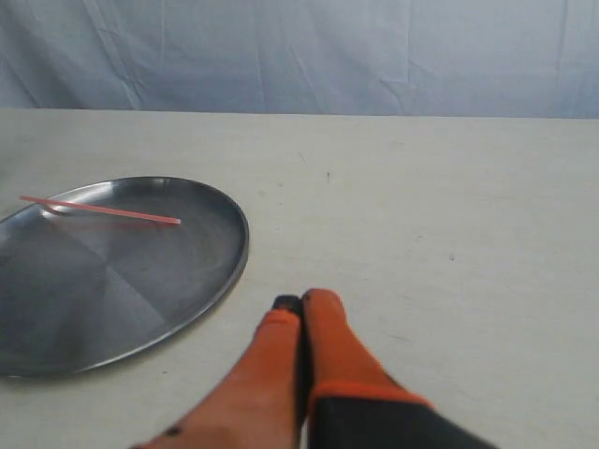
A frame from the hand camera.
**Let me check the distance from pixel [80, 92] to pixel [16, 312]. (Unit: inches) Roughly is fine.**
23 in

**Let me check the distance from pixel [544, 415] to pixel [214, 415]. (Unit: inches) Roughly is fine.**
10 in

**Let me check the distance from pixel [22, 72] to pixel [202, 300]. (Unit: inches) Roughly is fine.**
28 in

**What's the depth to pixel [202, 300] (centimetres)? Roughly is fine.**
35 cm

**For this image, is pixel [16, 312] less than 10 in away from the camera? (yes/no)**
No

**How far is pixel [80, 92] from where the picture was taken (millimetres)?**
838 mm

